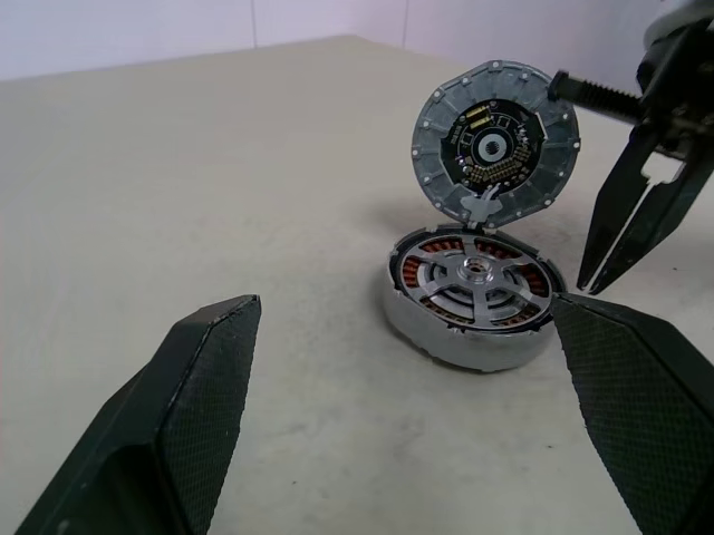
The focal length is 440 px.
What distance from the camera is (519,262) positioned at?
8.71 inches

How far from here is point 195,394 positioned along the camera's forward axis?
0.219 ft

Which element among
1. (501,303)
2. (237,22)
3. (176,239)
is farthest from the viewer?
(237,22)

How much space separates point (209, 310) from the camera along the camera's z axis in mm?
85

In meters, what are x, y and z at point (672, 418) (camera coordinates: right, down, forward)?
(0.046, 0.022, 0.064)

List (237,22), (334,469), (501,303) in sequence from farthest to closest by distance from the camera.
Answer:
(237,22) → (501,303) → (334,469)

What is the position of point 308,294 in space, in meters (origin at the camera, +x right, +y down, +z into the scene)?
(-0.026, 0.013, 0.229)

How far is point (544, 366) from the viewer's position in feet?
0.66

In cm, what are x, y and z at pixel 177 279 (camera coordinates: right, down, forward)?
(-9.6, 0.5, 23.2)

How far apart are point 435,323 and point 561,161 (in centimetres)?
10.4

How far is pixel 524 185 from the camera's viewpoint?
227 millimetres

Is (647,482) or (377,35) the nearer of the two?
(647,482)

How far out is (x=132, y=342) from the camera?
19.5 cm

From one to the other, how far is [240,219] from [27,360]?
13.8 centimetres

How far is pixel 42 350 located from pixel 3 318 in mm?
34

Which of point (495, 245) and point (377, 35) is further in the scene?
point (377, 35)

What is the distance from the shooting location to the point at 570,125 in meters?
0.20

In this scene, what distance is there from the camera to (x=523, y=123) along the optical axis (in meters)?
0.21

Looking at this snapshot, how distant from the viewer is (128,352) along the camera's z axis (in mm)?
191

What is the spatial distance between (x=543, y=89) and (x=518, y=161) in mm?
35

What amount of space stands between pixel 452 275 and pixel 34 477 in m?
0.18

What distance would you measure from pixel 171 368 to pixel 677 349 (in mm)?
79
